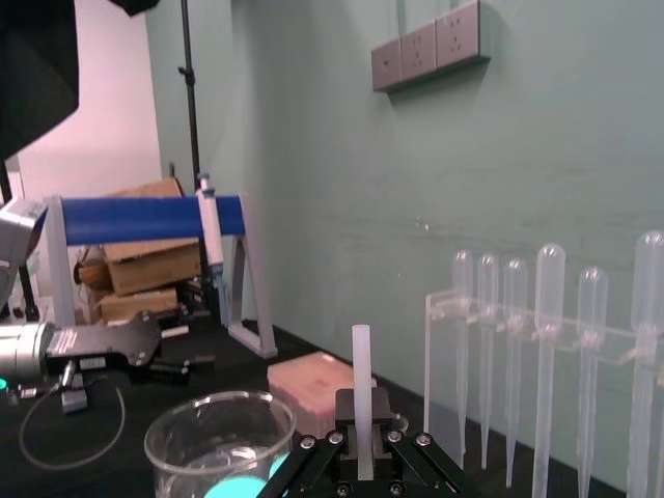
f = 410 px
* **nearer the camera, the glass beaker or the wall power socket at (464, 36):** glass beaker
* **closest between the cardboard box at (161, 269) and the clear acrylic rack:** clear acrylic rack
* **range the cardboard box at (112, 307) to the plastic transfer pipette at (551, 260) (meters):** 1.729
